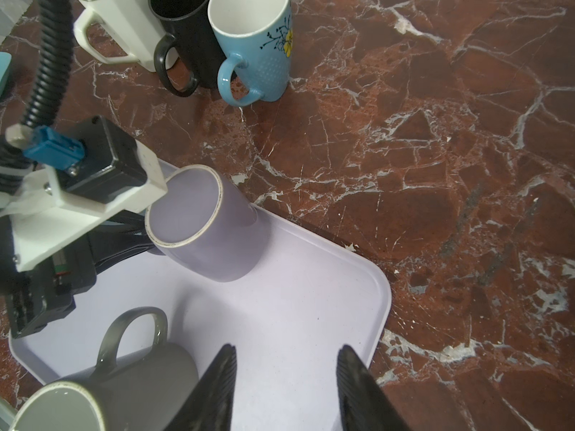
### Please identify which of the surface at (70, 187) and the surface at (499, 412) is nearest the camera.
the surface at (70, 187)

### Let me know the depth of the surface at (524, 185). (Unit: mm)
262 millimetres

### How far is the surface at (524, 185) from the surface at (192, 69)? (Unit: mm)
412 millimetres

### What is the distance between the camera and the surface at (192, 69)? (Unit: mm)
323 millimetres

